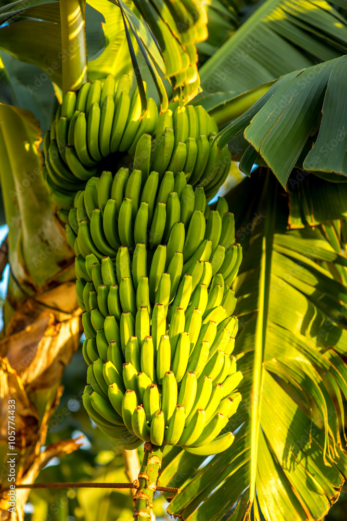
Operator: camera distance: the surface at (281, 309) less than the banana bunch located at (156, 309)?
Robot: No
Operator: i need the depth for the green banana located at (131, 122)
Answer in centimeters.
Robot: The depth is 151.3 centimeters.
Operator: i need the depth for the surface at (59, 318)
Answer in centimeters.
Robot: Depth: 178.6 centimeters.
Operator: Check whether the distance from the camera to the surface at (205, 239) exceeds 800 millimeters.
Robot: Yes
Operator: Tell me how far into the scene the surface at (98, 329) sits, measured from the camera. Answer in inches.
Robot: 51.4 inches from the camera.
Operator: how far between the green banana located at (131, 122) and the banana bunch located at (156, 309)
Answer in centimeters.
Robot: roughly 50.5 centimeters
